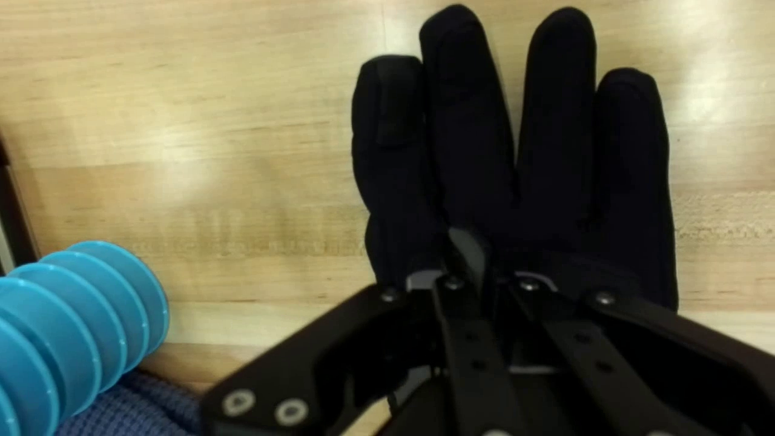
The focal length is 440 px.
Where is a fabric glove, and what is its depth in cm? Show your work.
Position in the image: (557, 158)
Edges: (352, 151), (668, 159)
Size in pixels = √((668 − 352)² + (159 − 151)²) = 316 px
Actual size ≈ 11.7 cm
Distance = focal length × actual size / size in pixels = 440 × 11.7 / 316 = 16.3 cm
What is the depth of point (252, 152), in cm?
22.0
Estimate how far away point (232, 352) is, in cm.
26.0
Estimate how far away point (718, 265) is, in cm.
19.3
